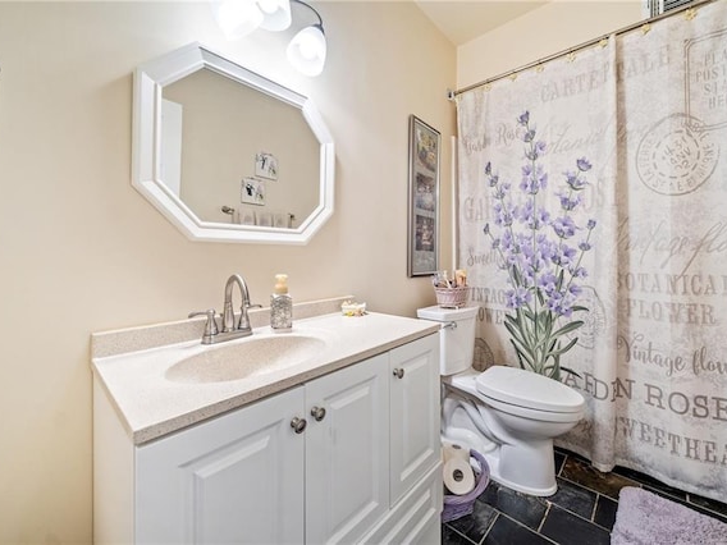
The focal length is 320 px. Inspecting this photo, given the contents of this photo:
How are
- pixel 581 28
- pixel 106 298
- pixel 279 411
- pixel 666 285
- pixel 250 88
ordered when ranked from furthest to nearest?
1. pixel 581 28
2. pixel 666 285
3. pixel 250 88
4. pixel 106 298
5. pixel 279 411

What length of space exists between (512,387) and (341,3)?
1.94 metres

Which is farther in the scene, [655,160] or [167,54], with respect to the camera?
[655,160]

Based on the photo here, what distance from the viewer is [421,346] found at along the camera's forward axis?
1.11 metres

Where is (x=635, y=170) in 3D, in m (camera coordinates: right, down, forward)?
(1.33, -0.50, 1.53)

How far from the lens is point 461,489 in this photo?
54.2 inches

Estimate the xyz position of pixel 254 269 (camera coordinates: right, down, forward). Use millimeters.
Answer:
(-393, -11, 1174)

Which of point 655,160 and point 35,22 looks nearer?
point 35,22

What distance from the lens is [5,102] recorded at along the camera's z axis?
0.74 meters

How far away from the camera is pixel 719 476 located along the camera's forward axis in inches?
53.1

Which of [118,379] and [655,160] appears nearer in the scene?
[118,379]

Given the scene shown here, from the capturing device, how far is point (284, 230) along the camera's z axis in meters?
1.26

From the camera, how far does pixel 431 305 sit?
2.04 m

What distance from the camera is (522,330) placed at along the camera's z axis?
74.2 inches

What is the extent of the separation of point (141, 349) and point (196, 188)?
50cm

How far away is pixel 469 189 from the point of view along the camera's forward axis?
2.10 metres

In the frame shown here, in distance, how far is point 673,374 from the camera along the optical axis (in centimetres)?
143

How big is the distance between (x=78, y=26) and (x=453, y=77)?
6.86 ft

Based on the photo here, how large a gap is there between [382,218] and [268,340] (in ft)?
3.02

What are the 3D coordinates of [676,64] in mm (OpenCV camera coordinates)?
(1431, -949, 1426)

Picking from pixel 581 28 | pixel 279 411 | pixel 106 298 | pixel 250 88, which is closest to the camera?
pixel 279 411

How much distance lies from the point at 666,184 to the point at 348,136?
4.91 ft

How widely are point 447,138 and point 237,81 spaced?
58.1 inches
